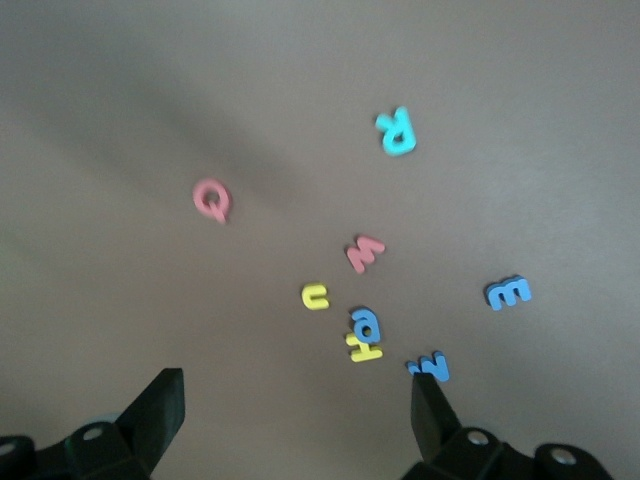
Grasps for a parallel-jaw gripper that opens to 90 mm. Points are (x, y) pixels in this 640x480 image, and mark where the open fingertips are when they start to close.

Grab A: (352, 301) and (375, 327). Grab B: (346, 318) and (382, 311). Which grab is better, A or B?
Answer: B

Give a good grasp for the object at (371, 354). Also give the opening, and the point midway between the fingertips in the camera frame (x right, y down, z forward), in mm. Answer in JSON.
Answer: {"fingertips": [[364, 294], [366, 370]], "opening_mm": 89, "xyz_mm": [43, 91, 392]}

